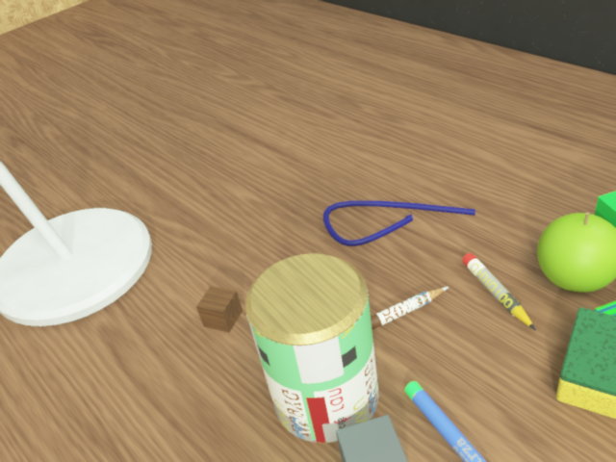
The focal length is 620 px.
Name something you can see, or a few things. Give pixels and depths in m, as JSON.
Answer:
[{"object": "can", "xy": [315, 344], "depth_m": 0.343}, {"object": "block", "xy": [219, 308], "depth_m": 0.487}, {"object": "pen", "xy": [497, 289], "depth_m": 0.481}]

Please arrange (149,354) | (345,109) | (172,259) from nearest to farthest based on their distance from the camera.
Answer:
(149,354) → (172,259) → (345,109)

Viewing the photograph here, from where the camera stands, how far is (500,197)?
1.905 ft

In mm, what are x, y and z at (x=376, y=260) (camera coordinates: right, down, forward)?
(60, 26, 539)

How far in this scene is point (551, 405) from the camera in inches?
16.16

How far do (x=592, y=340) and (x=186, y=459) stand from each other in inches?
11.16

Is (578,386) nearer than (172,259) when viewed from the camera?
Yes

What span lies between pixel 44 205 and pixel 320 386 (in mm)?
445

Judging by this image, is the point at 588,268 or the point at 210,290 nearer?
the point at 588,268

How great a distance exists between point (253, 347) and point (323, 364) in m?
0.139

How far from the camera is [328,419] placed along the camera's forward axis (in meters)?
0.390

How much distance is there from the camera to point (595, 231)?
0.450 metres

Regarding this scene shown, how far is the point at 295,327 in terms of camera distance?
1.140ft

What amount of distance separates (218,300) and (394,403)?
160 millimetres

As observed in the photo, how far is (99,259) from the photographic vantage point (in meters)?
0.565

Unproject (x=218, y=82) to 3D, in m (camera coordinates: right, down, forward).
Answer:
(-0.124, -0.205, 0.852)

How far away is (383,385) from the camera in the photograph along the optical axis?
441mm

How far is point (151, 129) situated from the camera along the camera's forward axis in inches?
30.55
